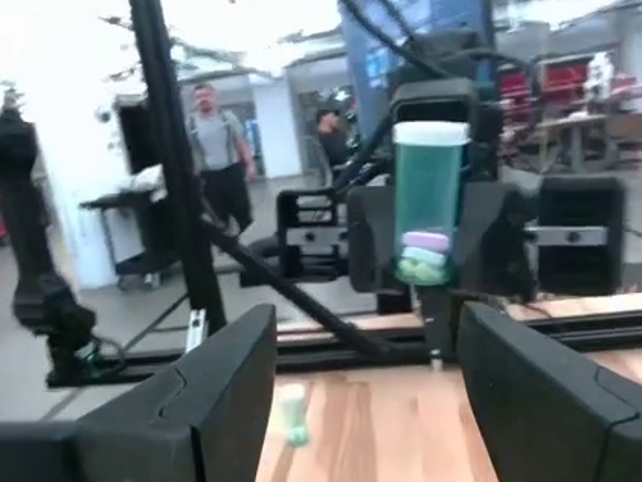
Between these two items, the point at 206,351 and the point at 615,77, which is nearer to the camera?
the point at 206,351

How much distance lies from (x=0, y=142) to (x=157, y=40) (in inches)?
9.61

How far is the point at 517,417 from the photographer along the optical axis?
8.3 centimetres

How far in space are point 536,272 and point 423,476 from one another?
29.6 cm

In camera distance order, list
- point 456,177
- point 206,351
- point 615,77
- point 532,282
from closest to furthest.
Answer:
point 206,351 → point 456,177 → point 532,282 → point 615,77

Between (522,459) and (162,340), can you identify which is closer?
(522,459)

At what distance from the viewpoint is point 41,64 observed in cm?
382.9

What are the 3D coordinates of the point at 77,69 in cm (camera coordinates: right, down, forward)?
(-195.1, -137.2, 392.8)

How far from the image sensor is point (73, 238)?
4.080m

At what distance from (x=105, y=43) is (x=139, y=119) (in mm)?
641

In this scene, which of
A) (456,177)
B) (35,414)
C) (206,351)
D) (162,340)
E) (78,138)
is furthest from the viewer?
(78,138)

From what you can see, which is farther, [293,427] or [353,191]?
[293,427]

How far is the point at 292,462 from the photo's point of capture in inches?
20.11

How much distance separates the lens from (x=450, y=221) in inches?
7.50

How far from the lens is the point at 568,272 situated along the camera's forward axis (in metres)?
0.249

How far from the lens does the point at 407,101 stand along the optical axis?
10.61 inches

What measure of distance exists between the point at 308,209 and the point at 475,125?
104mm

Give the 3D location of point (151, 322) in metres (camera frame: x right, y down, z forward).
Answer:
(-1.163, 0.560, 3.395)

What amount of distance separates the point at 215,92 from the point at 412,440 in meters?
4.745

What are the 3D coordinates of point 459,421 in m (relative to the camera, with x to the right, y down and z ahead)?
(0.151, 0.197, 0.536)

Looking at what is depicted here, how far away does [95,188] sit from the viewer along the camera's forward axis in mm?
4065

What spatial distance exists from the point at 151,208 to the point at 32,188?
3381mm

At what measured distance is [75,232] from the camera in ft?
13.369
